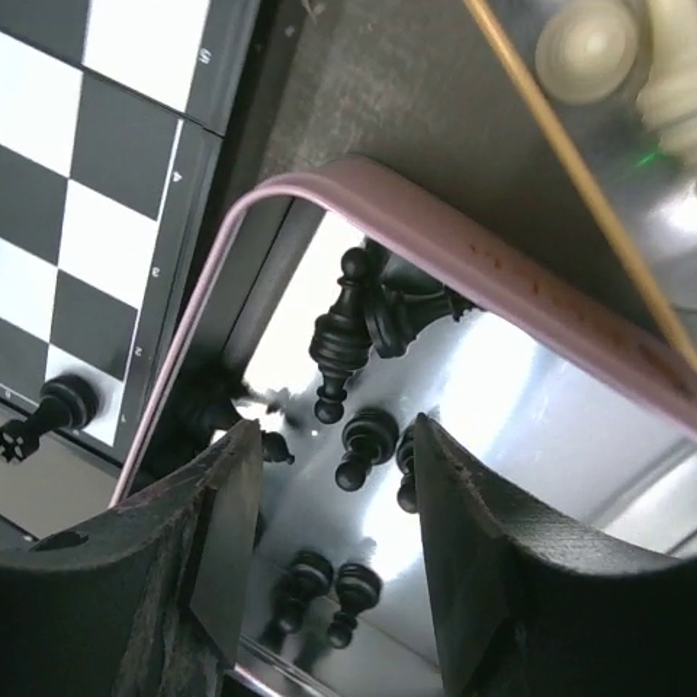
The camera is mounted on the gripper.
Where should a text box go to avoid covering the black chessman at (67, 395), left or right? -> right
Which way does the board at (48, 192) travel if it's shoved inward, toward the photo's middle, left or right? -> right
